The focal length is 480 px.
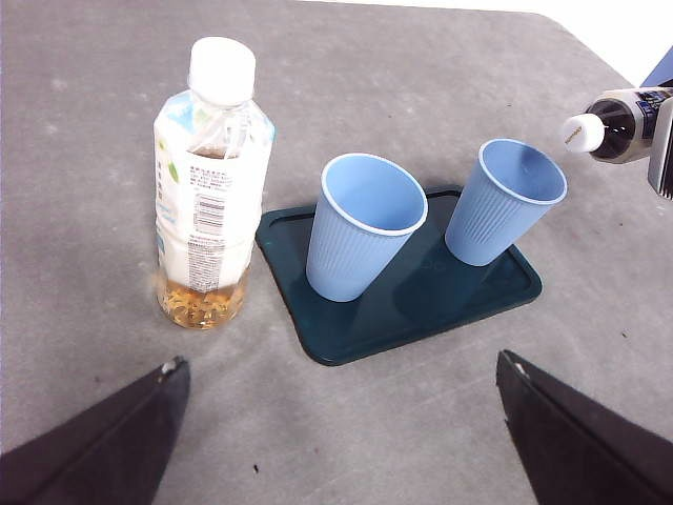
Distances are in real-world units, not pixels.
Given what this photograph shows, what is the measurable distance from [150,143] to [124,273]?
15.4 centimetres

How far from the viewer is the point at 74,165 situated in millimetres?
425

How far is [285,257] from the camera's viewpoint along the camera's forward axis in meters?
0.425

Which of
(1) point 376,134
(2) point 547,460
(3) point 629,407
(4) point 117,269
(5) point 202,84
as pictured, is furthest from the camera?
(1) point 376,134

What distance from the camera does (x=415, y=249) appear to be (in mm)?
477

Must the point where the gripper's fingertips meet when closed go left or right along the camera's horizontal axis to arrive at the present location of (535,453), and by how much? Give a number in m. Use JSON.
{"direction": "right", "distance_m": 0.039}

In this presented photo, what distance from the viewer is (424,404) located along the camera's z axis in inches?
14.90

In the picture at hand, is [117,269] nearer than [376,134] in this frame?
Yes

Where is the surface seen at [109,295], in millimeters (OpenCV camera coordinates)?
(-177, 31, 362)

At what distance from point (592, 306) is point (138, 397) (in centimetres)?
50.7

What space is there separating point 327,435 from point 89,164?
314 millimetres

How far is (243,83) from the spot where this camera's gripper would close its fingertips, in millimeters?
166

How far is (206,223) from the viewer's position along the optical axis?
0.893ft

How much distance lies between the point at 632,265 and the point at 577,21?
2.231ft

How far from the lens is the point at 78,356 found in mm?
329

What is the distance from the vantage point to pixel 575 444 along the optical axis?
0.087m

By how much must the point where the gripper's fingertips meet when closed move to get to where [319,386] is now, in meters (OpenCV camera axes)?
(-0.020, 0.072, 0.240)

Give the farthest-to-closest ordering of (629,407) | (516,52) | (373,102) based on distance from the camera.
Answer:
(516,52)
(373,102)
(629,407)

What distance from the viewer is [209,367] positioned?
349mm

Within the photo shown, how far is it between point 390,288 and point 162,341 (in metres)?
0.198

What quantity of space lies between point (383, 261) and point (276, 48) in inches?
16.14

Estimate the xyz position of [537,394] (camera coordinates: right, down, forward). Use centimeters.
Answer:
(3.9, 2.9, 9.8)

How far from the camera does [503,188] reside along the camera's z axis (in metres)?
0.400

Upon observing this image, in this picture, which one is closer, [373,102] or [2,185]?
[2,185]

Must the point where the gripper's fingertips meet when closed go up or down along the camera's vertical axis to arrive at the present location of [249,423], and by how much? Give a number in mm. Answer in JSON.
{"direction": "down", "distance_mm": 89}

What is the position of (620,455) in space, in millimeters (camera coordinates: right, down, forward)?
(43, 32, 75)

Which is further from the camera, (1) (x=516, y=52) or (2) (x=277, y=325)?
(1) (x=516, y=52)
